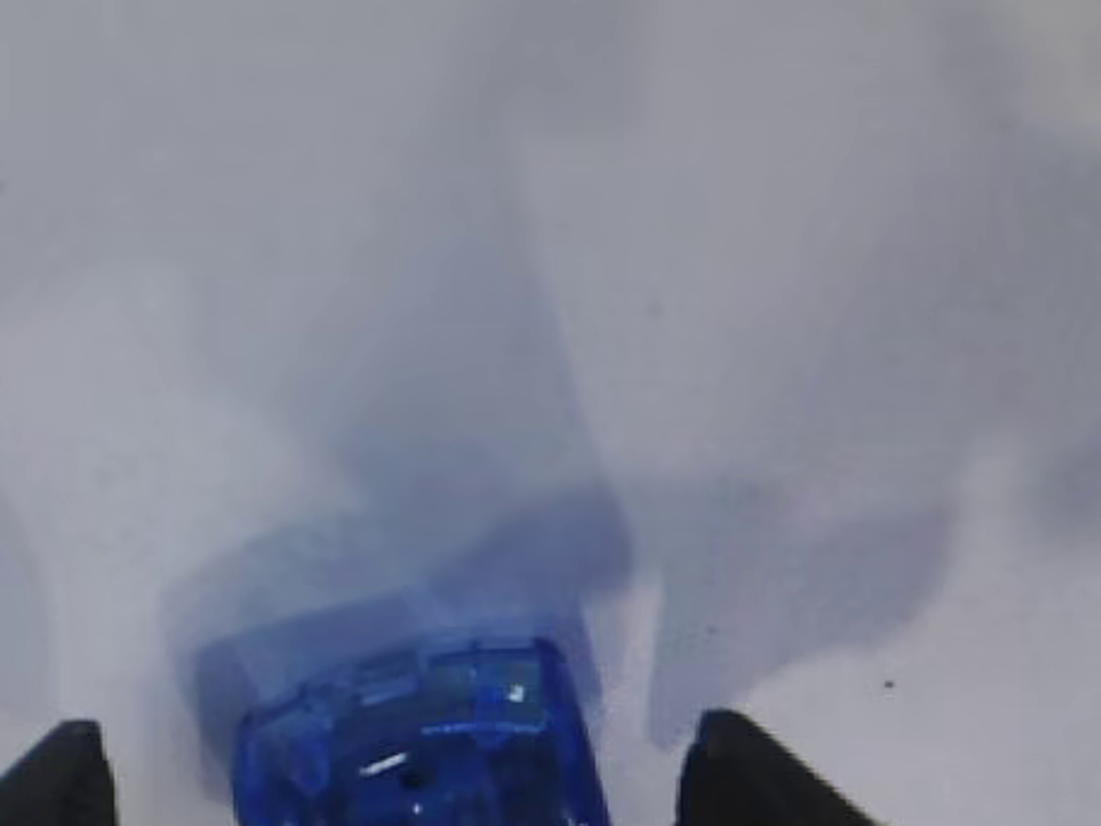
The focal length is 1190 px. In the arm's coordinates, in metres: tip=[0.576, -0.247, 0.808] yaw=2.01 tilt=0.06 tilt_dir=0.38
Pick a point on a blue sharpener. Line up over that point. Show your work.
Blue sharpener: at (424, 824)
Spot straight below the gripper: (391, 751)
Error right in the image ~ 0.003 m
Error up in the image ~ -0.007 m
Image right, in the arm's axes = (cos(yaw), sin(yaw)) = (cos(2.01), sin(2.01)) = (-0.425, 0.905)
Image up, in the arm's axes = (-sin(yaw), cos(yaw)) = (-0.905, -0.425)
Move = error right * image right + error up * image up = 0.003 * (-0.425, 0.905) + (-0.007) * (-0.905, -0.425) = (0.005, 0.006) m
Goal = tip + move = (0.576, -0.247) + (0.005, 0.006) = (0.581, -0.241) m
Distance to move = sqrt(0.005**2 + 0.006**2) = 0.008 m
Lined up before the move (within 0.02 m)? 0.008 < 0.02, so yes
